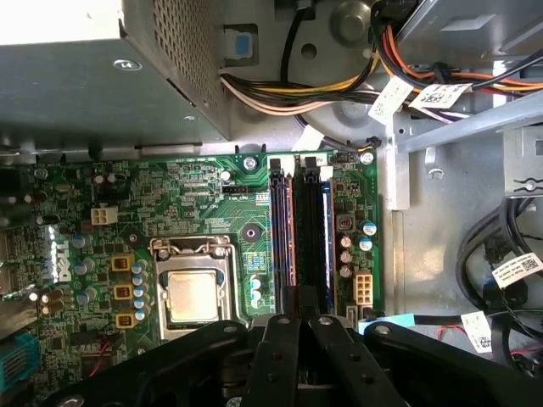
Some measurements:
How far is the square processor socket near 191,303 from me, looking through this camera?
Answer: 20.9 centimetres
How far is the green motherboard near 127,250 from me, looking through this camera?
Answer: 21.2 centimetres
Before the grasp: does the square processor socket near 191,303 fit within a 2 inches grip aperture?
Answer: yes
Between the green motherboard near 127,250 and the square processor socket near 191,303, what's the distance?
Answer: 5.3 centimetres
